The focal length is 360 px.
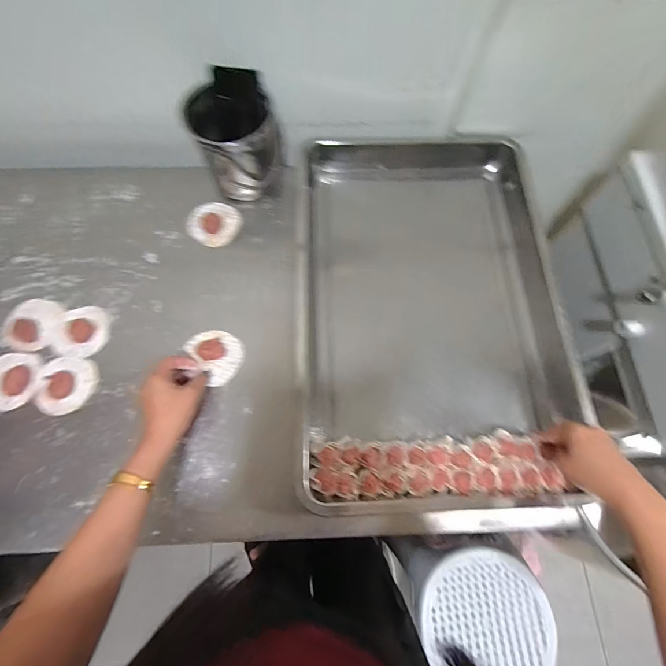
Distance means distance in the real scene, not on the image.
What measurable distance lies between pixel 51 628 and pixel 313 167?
662mm

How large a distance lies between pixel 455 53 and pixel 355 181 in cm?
24.0

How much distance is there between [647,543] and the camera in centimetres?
31.9

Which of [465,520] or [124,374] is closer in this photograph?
[465,520]

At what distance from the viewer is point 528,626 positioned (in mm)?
724

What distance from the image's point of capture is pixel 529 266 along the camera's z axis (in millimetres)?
589

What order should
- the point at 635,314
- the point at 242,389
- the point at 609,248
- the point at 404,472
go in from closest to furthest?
1. the point at 404,472
2. the point at 242,389
3. the point at 635,314
4. the point at 609,248

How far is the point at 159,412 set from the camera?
1.428 ft

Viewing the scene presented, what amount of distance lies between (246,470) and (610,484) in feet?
1.369

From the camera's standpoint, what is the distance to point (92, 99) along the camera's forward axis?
0.678 m

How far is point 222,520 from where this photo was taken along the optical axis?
0.474m

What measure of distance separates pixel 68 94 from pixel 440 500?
3.010 ft

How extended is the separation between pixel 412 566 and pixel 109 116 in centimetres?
113.1

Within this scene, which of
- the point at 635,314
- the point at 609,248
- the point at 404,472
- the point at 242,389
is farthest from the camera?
the point at 609,248

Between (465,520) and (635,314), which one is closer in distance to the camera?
(465,520)

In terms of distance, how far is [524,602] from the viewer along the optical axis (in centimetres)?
73.7

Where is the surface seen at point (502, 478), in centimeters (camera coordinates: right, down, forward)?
(21.8, 18.7, 46.3)

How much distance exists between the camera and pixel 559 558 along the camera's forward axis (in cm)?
109.3

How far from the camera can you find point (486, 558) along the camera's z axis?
0.761 m

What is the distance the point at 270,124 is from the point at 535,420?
601 mm

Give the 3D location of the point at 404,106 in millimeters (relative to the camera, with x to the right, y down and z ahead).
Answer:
(124, -394, 624)

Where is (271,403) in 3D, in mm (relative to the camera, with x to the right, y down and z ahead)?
(-87, 100, 506)

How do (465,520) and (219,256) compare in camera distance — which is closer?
(465,520)
